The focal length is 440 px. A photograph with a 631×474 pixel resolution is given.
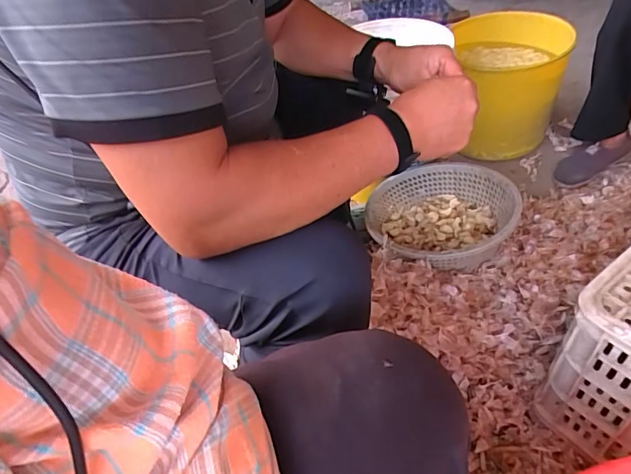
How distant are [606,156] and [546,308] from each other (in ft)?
1.718

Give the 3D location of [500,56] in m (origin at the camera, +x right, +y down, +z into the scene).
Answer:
(0.484, -0.473, 1.149)

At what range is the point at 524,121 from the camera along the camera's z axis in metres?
1.103

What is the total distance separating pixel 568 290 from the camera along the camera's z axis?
762 millimetres

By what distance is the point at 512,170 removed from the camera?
1.157 meters

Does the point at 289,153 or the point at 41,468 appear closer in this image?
the point at 41,468

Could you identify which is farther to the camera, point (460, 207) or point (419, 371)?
point (460, 207)

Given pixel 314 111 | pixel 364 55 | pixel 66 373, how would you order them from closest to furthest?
pixel 66 373 < pixel 364 55 < pixel 314 111

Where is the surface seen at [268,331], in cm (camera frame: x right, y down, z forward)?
(-4.5, 8.9, 41.3)

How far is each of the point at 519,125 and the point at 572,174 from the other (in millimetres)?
175

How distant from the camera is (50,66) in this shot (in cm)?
33.0

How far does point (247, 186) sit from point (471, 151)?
0.940m

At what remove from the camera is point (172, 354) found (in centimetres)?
24.4

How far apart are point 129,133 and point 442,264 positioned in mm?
652

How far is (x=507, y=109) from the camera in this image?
42.68 inches

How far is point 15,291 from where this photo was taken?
17.6 centimetres

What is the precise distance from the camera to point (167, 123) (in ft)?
1.125

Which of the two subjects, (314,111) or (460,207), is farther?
(460,207)

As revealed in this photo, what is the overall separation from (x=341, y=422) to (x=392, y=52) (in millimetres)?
512

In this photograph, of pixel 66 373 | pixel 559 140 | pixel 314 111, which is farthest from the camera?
pixel 559 140

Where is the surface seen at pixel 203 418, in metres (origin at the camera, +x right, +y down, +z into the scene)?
(-0.061, 0.099, 0.239)

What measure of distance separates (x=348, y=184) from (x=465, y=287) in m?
0.484

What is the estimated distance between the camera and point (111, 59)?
31.3 centimetres
